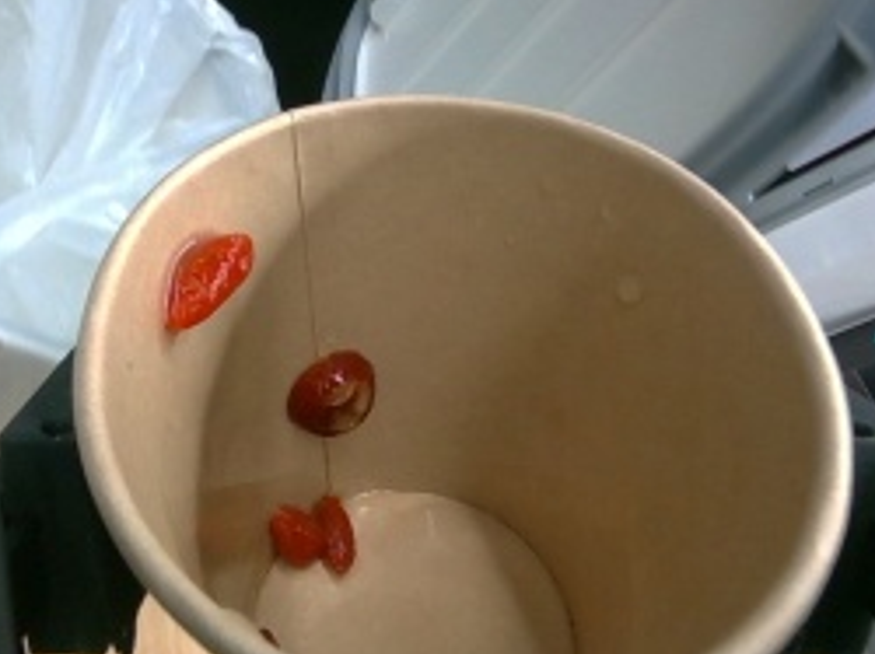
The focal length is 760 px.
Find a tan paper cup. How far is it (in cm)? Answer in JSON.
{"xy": [589, 473], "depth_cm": 11.2}
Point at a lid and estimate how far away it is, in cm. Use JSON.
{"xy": [687, 12], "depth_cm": 15.8}
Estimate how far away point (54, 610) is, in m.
0.075
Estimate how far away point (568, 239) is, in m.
0.098
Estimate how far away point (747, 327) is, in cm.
8.0
